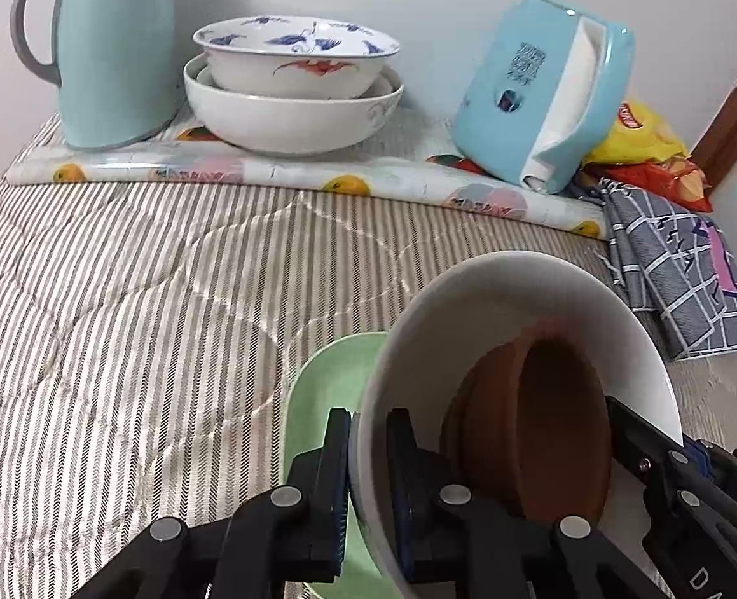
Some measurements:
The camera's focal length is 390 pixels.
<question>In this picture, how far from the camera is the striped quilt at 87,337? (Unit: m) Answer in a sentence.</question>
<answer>The striped quilt at 87,337 has a depth from the camera of 0.202 m.</answer>
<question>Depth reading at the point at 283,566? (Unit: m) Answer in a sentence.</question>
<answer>Seen from the camera, the point at 283,566 lies at a depth of 0.061 m.</answer>
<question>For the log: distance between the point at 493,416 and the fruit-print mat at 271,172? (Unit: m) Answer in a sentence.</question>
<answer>The segment joining the point at 493,416 and the fruit-print mat at 271,172 has a length of 0.262 m.</answer>
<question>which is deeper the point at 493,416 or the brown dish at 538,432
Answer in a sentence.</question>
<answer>Of the point at 493,416 and the brown dish at 538,432, the one sitting further away is the brown dish at 538,432.</answer>
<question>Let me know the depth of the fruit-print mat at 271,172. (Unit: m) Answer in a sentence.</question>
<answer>The image puts the fruit-print mat at 271,172 at a depth of 0.291 m.</answer>
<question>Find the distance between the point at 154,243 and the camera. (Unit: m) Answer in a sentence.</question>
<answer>The point at 154,243 sits 0.253 m from the camera.</answer>
